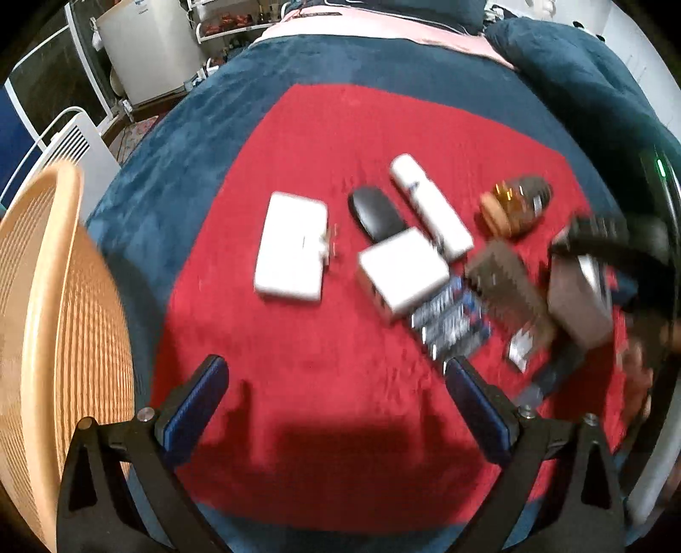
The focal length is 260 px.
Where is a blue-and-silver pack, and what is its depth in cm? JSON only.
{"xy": [451, 323], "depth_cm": 15.4}
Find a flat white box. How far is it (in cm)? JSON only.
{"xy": [294, 247], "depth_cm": 16.0}
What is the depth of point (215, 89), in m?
0.28
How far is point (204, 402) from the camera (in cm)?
8.2
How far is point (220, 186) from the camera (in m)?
0.19
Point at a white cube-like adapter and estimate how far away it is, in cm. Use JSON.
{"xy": [402, 272], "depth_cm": 14.9}
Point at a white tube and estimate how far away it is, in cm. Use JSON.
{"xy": [430, 204], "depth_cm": 18.2}
